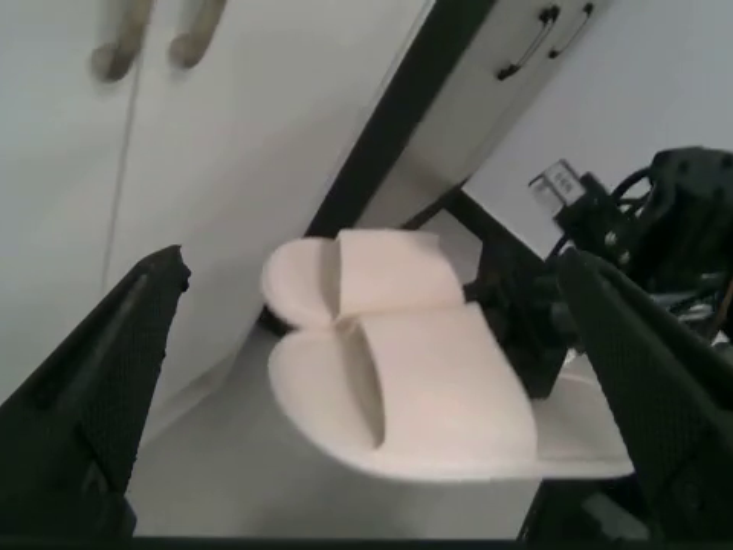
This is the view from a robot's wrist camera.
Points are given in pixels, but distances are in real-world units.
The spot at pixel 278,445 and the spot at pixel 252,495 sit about 95 mm from each other.
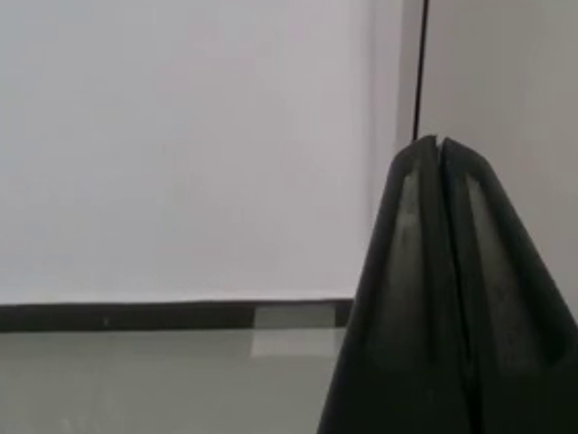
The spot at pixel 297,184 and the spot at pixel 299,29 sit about 194 mm from each other.
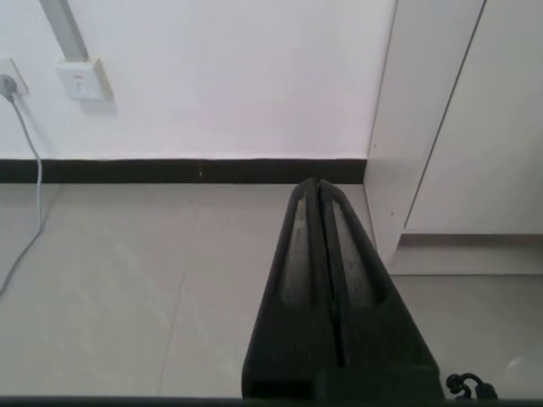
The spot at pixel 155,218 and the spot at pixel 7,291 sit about 276 mm from each other.
